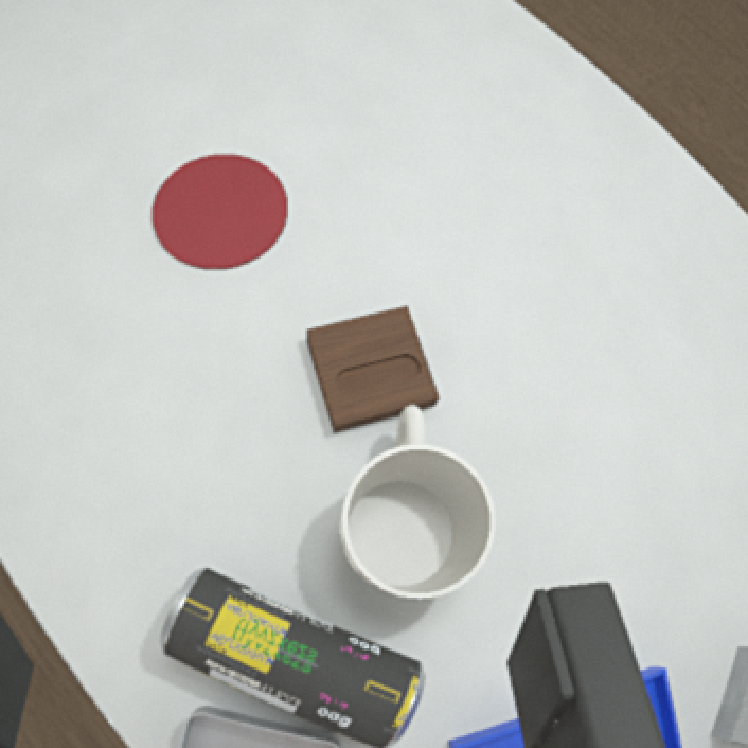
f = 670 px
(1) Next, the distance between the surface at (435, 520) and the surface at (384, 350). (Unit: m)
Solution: 0.105 metres
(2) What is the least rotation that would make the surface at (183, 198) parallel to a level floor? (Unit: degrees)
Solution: 0°
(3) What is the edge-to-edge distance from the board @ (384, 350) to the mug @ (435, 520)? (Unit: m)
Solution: 0.011 metres
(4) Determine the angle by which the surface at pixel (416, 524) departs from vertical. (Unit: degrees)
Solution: 90°
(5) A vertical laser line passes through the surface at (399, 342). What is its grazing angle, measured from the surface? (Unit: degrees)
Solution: 89°
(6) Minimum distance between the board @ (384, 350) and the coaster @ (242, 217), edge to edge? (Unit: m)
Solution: 0.066 metres
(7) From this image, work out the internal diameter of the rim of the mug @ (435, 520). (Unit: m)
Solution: 0.072 metres
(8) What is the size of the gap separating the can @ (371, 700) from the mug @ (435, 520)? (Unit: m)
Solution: 0.027 metres
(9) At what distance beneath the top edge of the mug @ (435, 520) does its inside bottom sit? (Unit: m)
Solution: 0.063 metres
